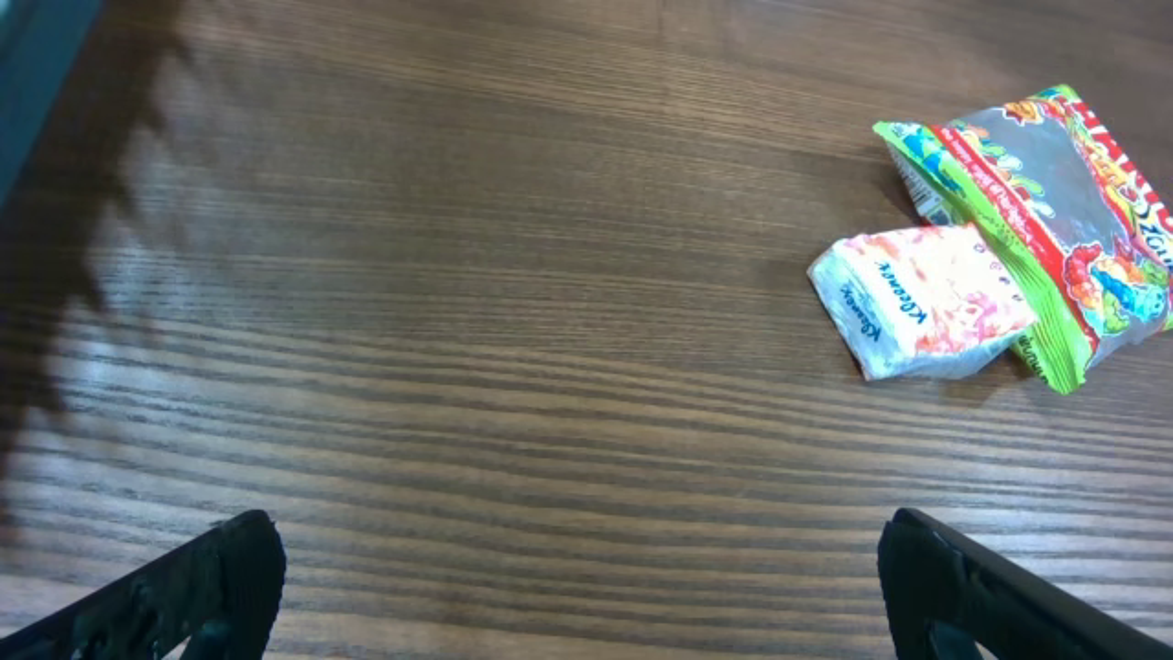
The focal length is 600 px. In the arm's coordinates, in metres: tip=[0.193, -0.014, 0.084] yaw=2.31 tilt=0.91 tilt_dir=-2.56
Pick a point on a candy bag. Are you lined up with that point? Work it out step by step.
Candy bag: at (1019, 171)
Going straight down, the gripper lands at: (520, 573)
Error right in the picture: about 0.202 m
Error up in the picture: about 0.161 m
Picture right, in the arm's axes = (cos(yaw), sin(yaw)) = (cos(2.31), sin(2.31)) = (-0.674, 0.739)
Picture up, in the arm's axes = (-sin(yaw), cos(yaw)) = (-0.739, -0.674)
Move = error right * picture right + error up * picture up = 0.202 * (-0.674, 0.739) + 0.161 * (-0.739, -0.674) = (-0.255, 0.041) m
New position = tip + move = (0.193, -0.014) + (-0.255, 0.041) = (-0.062, 0.027) m
Length of the move = sqrt((-0.255)^2 + 0.041^2) = 0.258 m
Lined up (within 0.02 m)? 0.258 >= 0.02, so no
